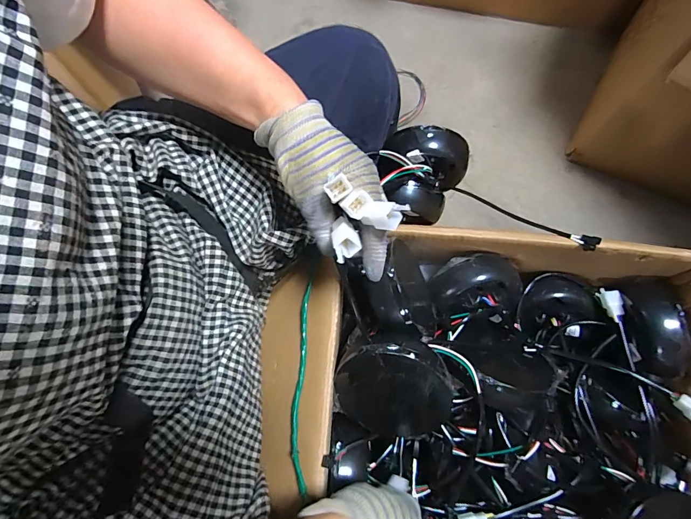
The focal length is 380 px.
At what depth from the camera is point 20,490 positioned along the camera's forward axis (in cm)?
27.0

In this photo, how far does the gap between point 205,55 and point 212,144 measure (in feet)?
0.347

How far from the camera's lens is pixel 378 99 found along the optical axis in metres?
0.422

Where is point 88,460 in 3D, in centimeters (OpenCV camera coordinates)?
(-20.9, 16.3, 31.1)

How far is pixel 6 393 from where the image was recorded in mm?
172

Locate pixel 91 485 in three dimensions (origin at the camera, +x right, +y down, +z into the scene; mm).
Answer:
(-203, 180, 306)

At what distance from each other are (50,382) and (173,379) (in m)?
0.144

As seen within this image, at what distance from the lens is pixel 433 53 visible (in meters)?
0.944

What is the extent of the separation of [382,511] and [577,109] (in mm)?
956

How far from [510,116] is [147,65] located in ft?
2.620

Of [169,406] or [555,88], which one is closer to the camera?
[169,406]

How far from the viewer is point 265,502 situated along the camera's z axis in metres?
0.337

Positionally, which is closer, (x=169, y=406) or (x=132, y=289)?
(x=132, y=289)

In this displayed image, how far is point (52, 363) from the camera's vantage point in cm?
19.1

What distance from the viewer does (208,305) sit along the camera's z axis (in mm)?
357

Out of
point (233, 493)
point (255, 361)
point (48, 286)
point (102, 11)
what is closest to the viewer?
point (48, 286)

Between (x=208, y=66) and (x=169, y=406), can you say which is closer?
(x=208, y=66)

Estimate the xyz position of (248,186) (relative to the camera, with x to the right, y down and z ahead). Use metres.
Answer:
(-0.102, -0.077, 0.401)

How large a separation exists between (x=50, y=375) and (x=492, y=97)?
954 millimetres

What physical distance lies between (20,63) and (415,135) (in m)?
0.374

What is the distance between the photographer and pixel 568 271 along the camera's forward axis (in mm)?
481

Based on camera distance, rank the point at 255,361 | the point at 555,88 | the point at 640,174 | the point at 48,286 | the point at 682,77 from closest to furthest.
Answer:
the point at 48,286 → the point at 255,361 → the point at 682,77 → the point at 640,174 → the point at 555,88

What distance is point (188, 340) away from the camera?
13.33 inches
